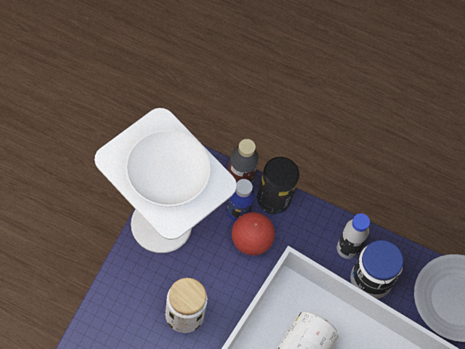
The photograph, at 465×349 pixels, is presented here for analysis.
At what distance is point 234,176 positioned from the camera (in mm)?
2100

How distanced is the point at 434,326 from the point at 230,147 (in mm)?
1101

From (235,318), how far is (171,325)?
12.1cm

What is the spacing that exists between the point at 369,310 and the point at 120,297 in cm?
45.4

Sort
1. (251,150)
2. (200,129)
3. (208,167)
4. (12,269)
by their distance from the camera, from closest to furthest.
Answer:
1. (208,167)
2. (251,150)
3. (12,269)
4. (200,129)

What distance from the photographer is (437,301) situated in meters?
2.087

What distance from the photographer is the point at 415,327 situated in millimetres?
1987

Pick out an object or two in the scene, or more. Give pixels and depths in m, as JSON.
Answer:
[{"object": "bottle", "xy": [243, 161], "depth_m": 2.049}]

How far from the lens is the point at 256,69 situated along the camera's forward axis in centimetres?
313.9

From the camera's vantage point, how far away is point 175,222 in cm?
185.6

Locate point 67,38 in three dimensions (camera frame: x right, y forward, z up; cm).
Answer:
(-45.9, 312.9, 38.0)

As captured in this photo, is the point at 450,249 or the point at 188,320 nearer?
the point at 188,320

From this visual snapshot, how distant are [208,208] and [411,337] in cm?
46.3

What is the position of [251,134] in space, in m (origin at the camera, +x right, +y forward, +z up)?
(0.052, 3.050, 0.108)

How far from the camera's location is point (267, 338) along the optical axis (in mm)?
2029

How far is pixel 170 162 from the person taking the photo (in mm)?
1898

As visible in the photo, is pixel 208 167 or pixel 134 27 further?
pixel 134 27

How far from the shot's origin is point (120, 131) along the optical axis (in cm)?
301.9
